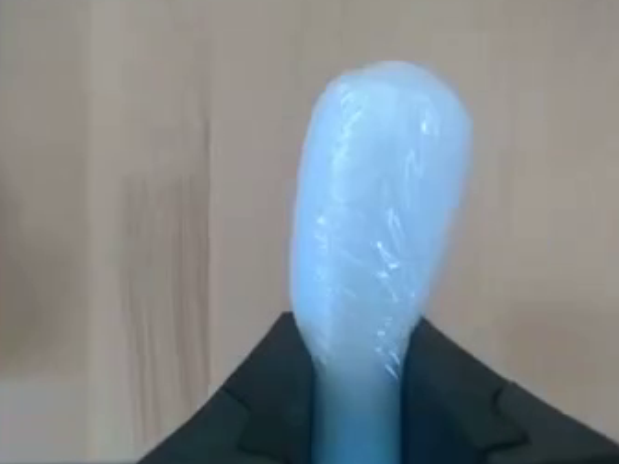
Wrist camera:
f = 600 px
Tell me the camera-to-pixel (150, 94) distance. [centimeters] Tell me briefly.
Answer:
From the lens, pixel (150, 94) is about 18.9 centimetres away.
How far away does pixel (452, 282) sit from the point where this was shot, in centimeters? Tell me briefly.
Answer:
The camera sees pixel (452, 282) at a depth of 17.2 centimetres.
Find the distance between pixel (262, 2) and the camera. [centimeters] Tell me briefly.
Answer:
Looking through the camera, pixel (262, 2) is about 18.3 centimetres away.
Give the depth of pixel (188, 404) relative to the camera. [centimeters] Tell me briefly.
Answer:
Along the camera's viewing axis, pixel (188, 404) is 18.6 centimetres out.
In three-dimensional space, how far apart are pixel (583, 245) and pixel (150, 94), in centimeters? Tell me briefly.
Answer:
Going straight from pixel (583, 245) to pixel (150, 94) covers 13.7 centimetres.
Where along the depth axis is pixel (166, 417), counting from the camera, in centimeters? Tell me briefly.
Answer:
From where the picture was taken, pixel (166, 417) is about 18.7 centimetres away.
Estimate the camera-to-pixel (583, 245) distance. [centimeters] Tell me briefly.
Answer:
From the viewpoint of this photo, pixel (583, 245) is 16.6 centimetres away.
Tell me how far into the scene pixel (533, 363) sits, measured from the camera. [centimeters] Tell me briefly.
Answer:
Pixel (533, 363) is at a depth of 16.8 centimetres.
